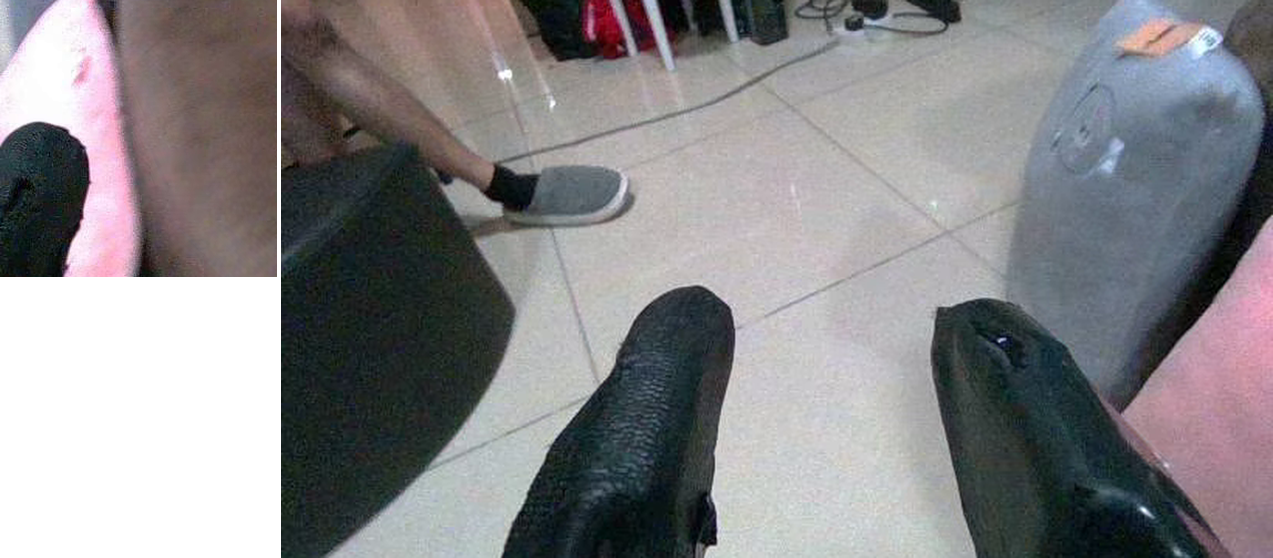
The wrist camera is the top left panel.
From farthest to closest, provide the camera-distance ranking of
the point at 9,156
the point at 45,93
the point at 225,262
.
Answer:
the point at 45,93 > the point at 225,262 > the point at 9,156

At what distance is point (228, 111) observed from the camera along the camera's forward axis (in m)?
0.29

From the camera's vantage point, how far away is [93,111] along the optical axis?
1.156 feet

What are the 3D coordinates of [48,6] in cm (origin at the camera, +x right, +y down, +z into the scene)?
(-8.9, -13.4, 46.9)

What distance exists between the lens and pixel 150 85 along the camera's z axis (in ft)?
1.09

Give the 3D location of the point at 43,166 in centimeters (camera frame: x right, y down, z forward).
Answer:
(-1.6, 0.5, 8.3)

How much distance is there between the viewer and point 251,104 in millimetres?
290

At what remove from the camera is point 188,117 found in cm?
30.1

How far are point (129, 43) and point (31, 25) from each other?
176 millimetres

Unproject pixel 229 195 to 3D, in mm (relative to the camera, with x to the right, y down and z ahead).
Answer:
(55, 34, 266)

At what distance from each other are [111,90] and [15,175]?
29.2 centimetres

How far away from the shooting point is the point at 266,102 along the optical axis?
28.8cm

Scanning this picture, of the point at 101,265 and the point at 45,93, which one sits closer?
the point at 101,265

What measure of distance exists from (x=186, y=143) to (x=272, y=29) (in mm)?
110

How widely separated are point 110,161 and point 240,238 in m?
0.12

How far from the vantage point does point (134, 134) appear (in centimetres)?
33.5

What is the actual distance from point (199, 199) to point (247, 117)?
0.06 metres

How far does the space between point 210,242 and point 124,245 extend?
65 mm

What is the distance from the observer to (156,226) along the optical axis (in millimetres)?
296

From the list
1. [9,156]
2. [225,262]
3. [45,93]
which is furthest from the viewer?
[45,93]

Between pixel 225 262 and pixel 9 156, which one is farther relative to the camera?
pixel 225 262

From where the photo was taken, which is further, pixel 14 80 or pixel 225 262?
pixel 14 80

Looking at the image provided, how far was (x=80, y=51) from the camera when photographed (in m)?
0.37
